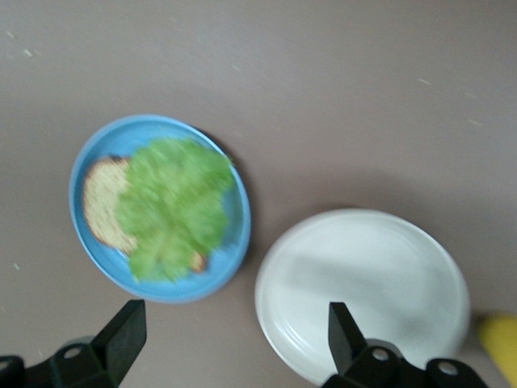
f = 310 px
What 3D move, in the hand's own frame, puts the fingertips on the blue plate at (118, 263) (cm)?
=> Left by 14.7 centimetres, down by 3.8 centimetres and forward by 18.3 centimetres
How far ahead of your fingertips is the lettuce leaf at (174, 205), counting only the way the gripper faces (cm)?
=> 14.4 centimetres
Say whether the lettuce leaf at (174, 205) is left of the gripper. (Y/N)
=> Y
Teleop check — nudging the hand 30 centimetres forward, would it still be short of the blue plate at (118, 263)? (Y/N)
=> N
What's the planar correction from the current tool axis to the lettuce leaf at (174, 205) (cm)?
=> Left by 7.2 centimetres and up by 3.3 centimetres
